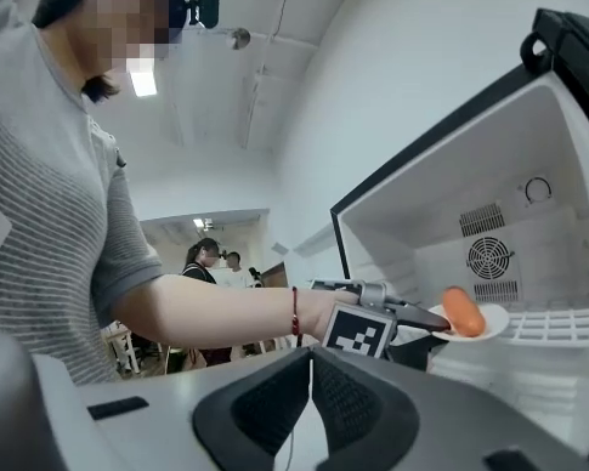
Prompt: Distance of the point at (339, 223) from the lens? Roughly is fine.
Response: 0.4 m.

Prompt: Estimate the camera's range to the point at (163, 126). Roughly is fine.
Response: 2.3 m.

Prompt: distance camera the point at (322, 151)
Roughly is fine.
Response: 1.6 m.

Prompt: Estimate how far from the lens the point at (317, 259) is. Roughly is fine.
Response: 2.1 m.

